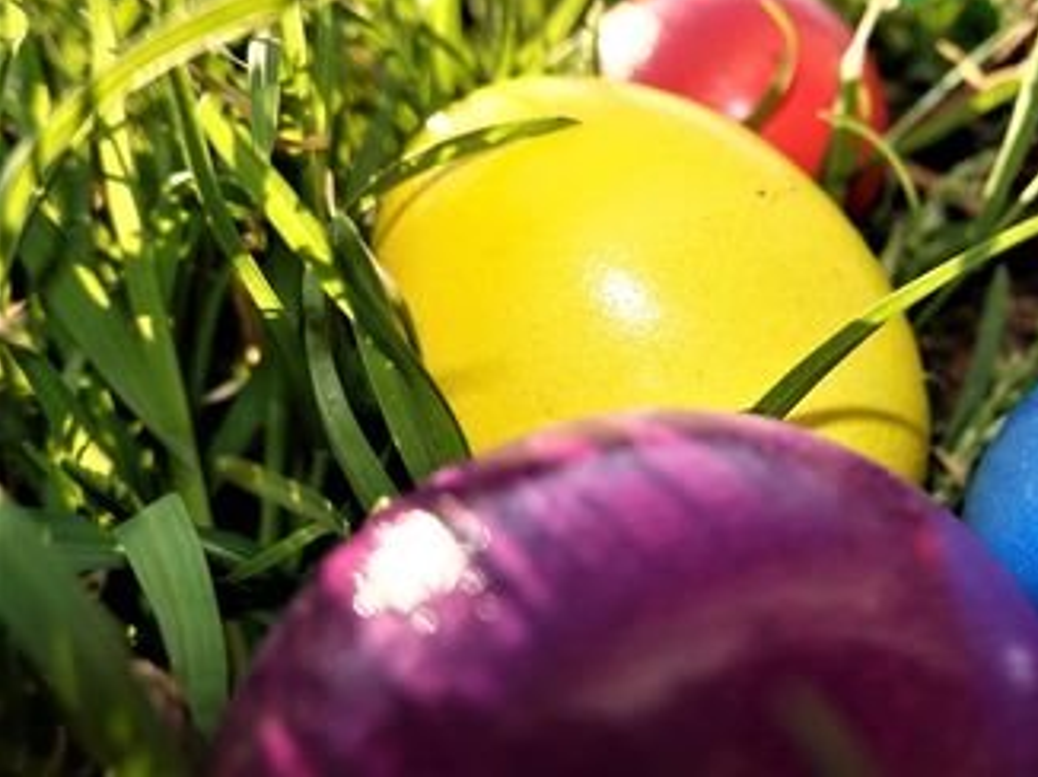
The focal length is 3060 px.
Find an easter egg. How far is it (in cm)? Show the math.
Location: (644, 278)
Edges: (383, 214), (912, 342)
Size in the image = √((912 - 383)² + (342 - 214)²) = 544 px
True size ≈ 4.9 cm
Depth = focal length × true size / size in the image = 3060 × 4.9 / 544 = 27.6 cm
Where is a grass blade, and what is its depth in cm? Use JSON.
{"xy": [905, 300], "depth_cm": 26.4}
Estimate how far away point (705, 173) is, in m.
0.284
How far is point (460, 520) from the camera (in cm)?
21.9
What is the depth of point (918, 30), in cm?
39.2
